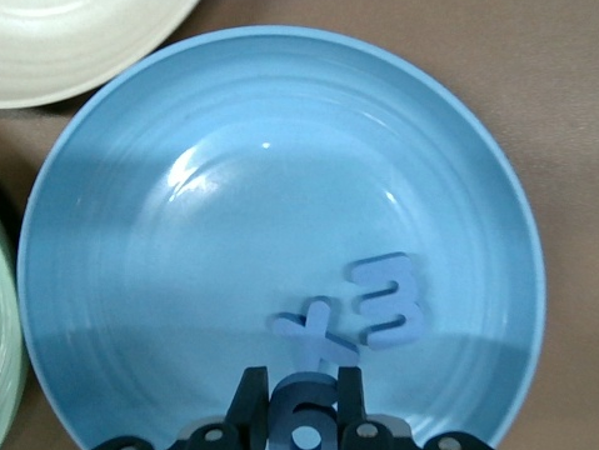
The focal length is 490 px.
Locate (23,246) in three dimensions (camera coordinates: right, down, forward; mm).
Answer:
(-106, 8, 193)

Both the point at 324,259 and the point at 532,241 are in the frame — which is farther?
the point at 324,259

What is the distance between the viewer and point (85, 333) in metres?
0.209

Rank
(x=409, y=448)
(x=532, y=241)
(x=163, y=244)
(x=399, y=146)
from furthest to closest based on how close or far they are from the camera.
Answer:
(x=163, y=244) > (x=399, y=146) > (x=532, y=241) > (x=409, y=448)

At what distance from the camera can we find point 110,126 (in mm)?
190

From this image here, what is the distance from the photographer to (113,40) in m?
0.193

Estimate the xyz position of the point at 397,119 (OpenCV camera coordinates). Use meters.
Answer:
(0.037, -0.040, 0.180)

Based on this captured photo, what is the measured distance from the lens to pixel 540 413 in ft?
0.654

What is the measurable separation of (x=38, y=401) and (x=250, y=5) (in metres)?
0.202

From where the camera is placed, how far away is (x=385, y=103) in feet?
0.582

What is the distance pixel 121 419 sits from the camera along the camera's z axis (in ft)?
0.687

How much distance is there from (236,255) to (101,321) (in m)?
0.065

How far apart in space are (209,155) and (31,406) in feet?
0.483

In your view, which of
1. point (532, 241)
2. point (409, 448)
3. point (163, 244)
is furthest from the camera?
point (163, 244)

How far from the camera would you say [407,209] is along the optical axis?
191 mm

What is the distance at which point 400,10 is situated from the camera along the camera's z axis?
0.607 feet

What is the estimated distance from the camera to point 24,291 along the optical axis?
0.195 metres

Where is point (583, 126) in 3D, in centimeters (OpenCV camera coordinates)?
(11.1, -3.9, 18.1)

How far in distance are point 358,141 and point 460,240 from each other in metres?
0.056

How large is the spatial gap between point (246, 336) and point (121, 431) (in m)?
0.064

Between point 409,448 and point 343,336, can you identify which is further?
point 343,336

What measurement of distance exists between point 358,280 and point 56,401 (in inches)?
5.08

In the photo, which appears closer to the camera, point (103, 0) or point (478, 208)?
point (478, 208)
